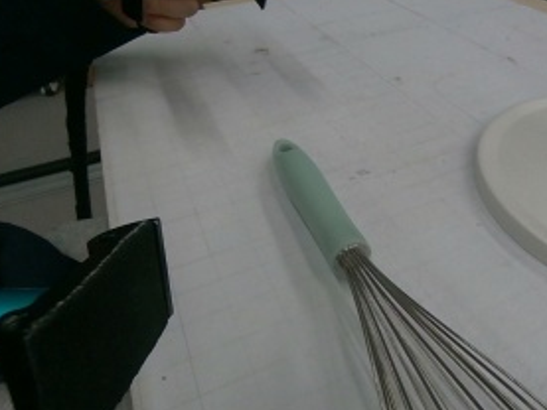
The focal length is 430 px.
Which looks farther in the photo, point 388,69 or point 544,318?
point 388,69

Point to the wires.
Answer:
[421, 363]

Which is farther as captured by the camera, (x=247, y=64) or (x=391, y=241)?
(x=247, y=64)

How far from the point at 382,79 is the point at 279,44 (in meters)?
0.139

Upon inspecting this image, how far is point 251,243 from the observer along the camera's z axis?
0.820ft

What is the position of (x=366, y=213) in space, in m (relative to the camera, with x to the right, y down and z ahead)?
(0.057, 0.005, 0.256)

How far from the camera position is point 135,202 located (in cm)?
29.3

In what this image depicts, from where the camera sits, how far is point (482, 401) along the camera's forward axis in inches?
6.45

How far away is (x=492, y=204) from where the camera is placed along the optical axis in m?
0.240

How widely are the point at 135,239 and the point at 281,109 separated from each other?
0.976 ft

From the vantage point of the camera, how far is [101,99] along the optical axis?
0.416 m

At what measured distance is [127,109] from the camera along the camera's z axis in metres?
0.395

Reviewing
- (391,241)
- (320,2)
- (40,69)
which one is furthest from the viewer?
(320,2)

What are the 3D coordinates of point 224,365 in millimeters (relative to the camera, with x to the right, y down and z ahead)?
(-22, 72, 194)

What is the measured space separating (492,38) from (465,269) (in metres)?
0.332

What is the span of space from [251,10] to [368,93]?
275 mm

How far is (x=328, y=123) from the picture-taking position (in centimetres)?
34.1

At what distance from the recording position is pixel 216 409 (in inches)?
7.07
